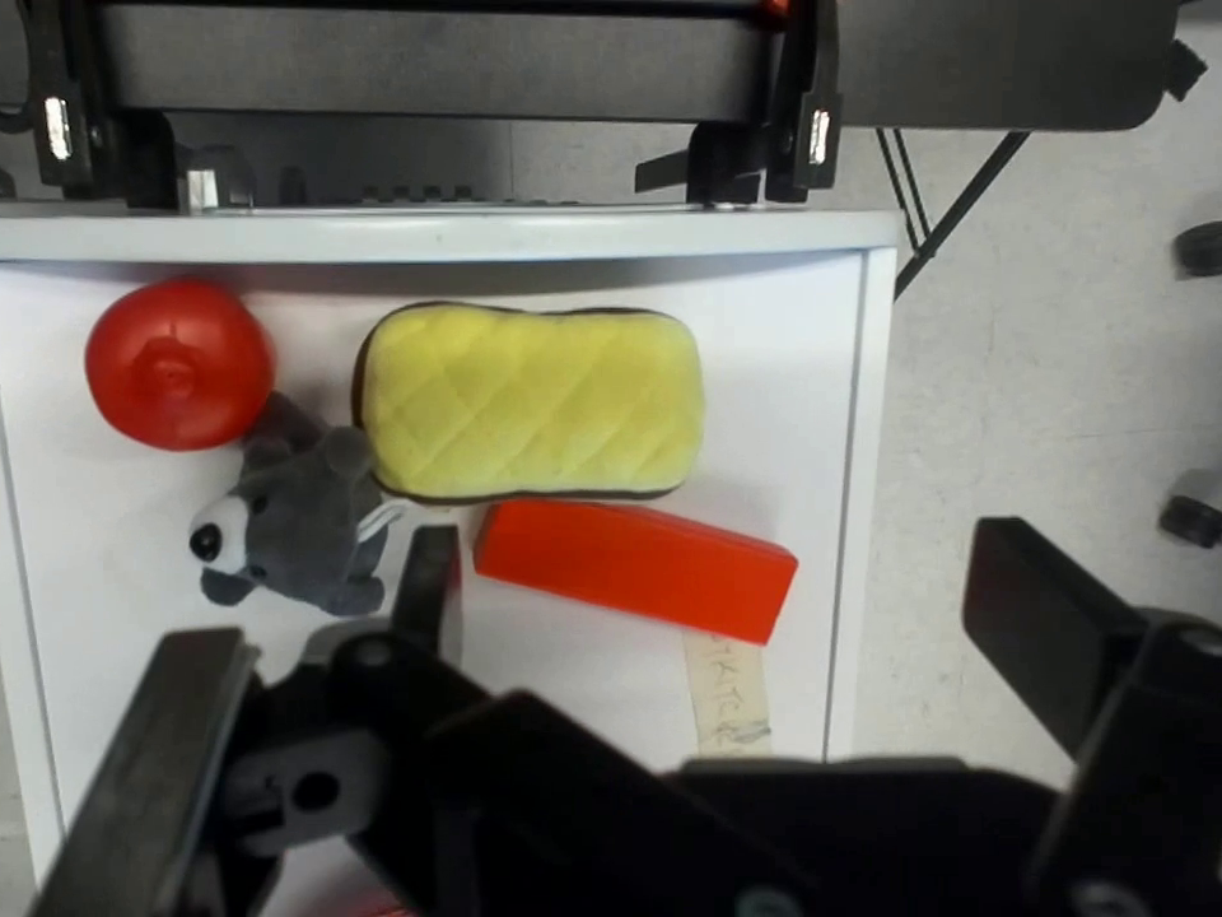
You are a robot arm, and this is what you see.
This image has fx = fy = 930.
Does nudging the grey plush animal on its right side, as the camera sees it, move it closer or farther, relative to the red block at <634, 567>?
farther
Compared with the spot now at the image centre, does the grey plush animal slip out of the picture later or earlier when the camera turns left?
later
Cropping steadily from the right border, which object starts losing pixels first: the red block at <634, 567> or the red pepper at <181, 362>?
the red block
